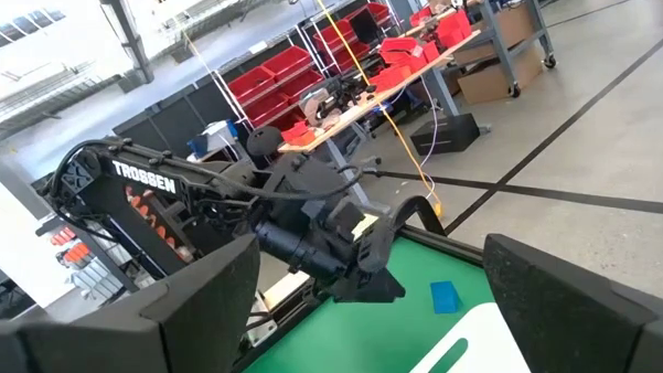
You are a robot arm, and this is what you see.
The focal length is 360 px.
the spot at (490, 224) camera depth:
190 centimeters
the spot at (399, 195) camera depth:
272 centimeters
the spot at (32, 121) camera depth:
407 centimeters
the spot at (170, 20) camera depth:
390 centimeters
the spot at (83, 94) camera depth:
405 centimeters
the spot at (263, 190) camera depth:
36 centimeters
